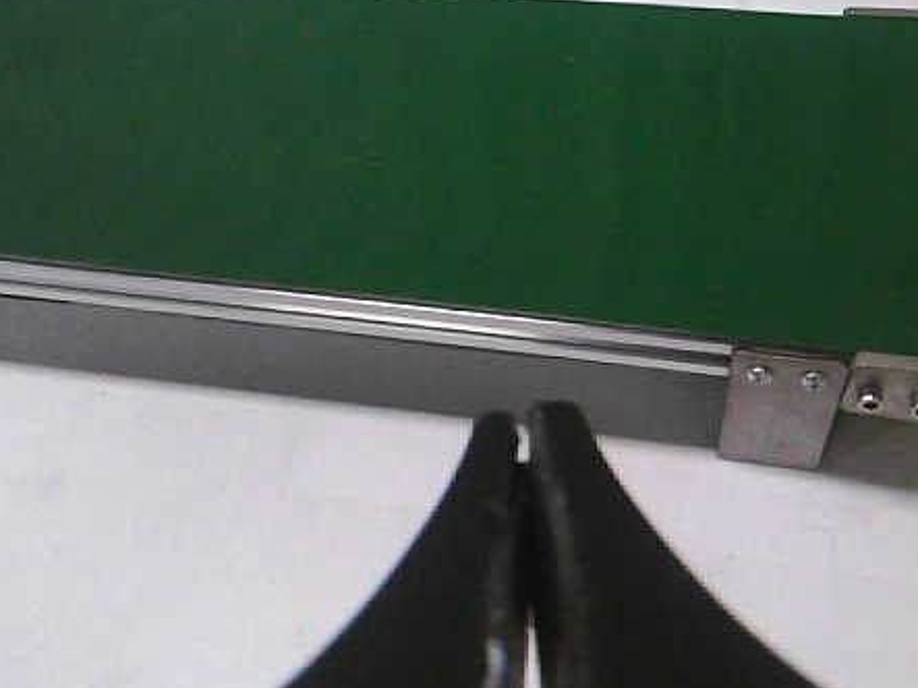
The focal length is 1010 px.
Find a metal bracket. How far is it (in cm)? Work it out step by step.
Position in the image: (784, 396)
Endpoints: (729, 400), (833, 414)
Span in the image = √((833 - 729)² + (414 - 400)²) = 105 px
Physical span ≈ 3.1 cm
Depth = focal length · physical span / span in the image = 1010 · 3.1 / 105 = 29.8 cm
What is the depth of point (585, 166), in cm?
34.5
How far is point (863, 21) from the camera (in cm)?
37.7
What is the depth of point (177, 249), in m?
0.335
